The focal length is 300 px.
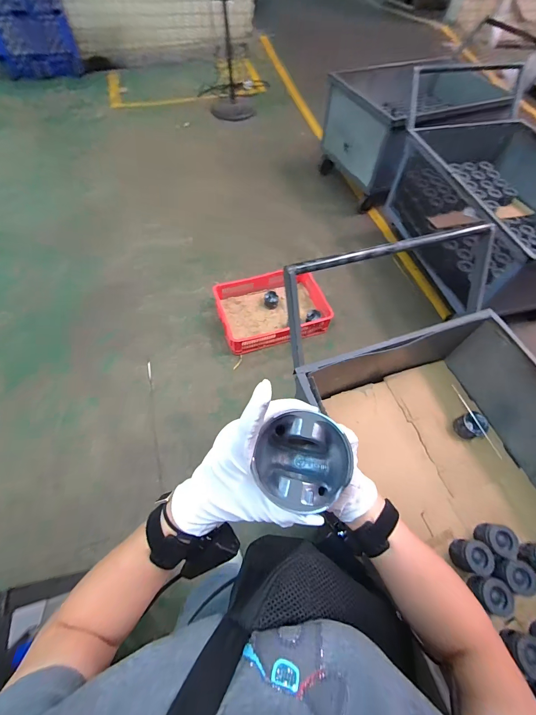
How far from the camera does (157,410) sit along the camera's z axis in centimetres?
152.2

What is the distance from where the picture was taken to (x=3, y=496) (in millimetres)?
1405

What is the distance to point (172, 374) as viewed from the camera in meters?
1.62

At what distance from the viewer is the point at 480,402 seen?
3.870ft

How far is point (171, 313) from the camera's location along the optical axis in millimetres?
1906

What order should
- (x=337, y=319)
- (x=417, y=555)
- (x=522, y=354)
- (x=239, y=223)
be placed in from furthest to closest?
(x=239, y=223) > (x=337, y=319) > (x=522, y=354) > (x=417, y=555)

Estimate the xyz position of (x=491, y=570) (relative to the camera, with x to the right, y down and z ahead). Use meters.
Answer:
(0.648, 0.617, 0.868)

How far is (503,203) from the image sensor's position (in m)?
1.84

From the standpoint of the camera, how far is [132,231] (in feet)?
7.11

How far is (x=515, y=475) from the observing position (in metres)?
1.05

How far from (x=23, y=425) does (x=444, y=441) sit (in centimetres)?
192.7

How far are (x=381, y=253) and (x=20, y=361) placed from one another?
2008 millimetres

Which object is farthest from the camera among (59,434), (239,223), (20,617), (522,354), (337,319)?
(239,223)

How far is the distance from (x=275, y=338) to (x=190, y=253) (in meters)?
0.94

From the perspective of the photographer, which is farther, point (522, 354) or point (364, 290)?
point (364, 290)

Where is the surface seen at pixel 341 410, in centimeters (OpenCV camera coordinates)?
(28.5, 20.8, 116.9)

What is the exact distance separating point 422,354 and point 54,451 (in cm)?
170.6

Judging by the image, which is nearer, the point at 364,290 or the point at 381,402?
the point at 381,402

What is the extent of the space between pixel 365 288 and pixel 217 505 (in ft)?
6.06

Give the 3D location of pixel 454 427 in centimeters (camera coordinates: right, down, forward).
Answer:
(70.3, 26.4, 113.1)

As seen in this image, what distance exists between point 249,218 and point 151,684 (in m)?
2.57

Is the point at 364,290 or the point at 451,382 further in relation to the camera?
the point at 364,290

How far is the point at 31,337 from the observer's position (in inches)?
72.54
